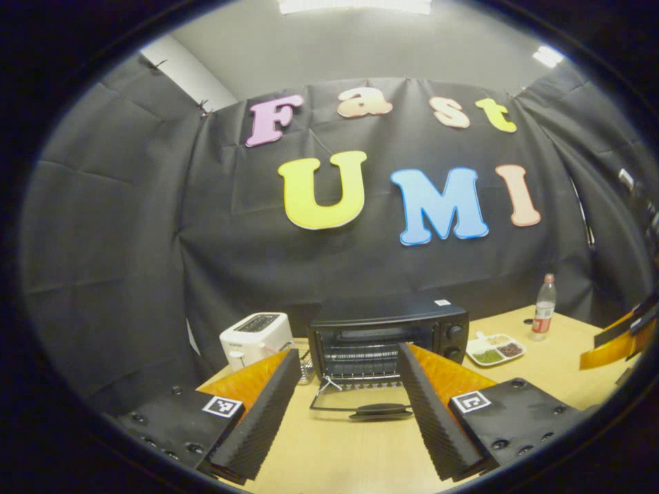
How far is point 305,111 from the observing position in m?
0.903

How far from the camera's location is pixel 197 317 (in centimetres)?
82.3

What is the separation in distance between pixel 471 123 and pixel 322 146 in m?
0.772

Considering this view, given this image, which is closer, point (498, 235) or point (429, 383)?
point (429, 383)

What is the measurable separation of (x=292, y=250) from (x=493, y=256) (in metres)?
0.759

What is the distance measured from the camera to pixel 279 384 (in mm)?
96

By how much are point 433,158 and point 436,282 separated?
0.567 meters

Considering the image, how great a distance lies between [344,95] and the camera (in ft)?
2.917

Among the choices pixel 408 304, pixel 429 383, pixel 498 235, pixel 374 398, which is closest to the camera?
pixel 429 383

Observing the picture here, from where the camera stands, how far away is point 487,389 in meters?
0.057

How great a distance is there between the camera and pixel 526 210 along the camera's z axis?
2.105ft

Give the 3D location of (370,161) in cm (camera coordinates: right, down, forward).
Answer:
(15.7, -38.4, 79.6)

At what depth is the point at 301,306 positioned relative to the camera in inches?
29.84

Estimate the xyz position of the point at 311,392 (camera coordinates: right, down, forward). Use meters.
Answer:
(-0.048, 0.394, 0.418)

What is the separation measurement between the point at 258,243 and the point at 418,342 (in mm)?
661

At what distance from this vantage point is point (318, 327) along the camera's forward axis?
0.437m

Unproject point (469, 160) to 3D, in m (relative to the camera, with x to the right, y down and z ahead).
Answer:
(0.599, -0.433, 0.737)

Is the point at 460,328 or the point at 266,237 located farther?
the point at 266,237

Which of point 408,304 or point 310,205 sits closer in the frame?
point 408,304

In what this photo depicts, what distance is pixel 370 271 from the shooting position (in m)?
0.736

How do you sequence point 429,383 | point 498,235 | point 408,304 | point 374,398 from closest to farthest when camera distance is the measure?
point 429,383
point 374,398
point 408,304
point 498,235

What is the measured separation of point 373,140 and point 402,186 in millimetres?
272

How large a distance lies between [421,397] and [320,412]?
1.349 feet
